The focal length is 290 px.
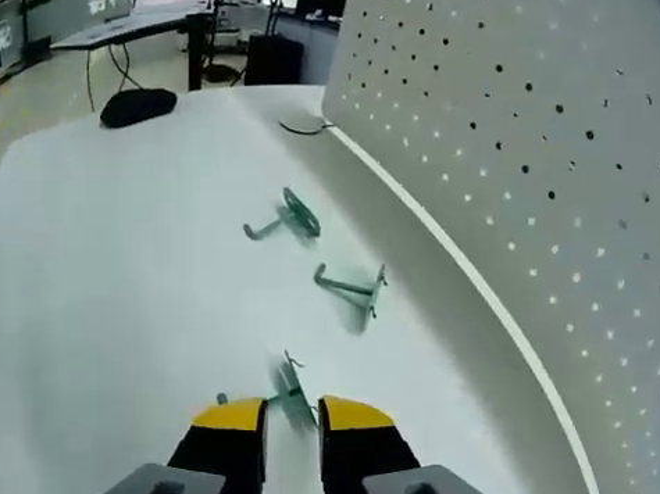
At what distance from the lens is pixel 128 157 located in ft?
0.738

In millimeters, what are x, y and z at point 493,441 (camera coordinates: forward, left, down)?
(137, -111, 122)

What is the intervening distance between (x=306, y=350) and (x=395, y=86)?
0.766ft

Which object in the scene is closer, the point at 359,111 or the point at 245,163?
the point at 245,163

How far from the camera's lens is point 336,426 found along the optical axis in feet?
0.260

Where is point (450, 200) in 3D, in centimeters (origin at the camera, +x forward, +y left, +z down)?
(22.9, -10.1, -3.9)

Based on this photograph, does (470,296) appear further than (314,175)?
No

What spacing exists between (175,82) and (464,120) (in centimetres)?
301.4

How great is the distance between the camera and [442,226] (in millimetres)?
244

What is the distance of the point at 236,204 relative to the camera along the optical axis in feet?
0.702

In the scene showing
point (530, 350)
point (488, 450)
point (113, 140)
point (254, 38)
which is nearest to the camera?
point (488, 450)

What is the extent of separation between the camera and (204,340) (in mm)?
140

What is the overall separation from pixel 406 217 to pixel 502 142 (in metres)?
0.111

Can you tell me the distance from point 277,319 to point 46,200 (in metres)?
0.234

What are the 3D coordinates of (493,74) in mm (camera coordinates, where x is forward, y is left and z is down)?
(158, -120, -123)

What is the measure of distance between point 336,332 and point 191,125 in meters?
0.273

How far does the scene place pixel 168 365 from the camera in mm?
125

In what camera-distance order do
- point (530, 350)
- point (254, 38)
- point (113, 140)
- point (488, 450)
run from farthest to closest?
point (254, 38)
point (113, 140)
point (530, 350)
point (488, 450)

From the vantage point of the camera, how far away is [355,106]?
290 millimetres

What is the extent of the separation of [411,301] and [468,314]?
51mm

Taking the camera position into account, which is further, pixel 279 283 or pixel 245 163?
pixel 245 163

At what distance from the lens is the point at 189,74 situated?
60.6cm

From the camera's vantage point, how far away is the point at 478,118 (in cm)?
18.4
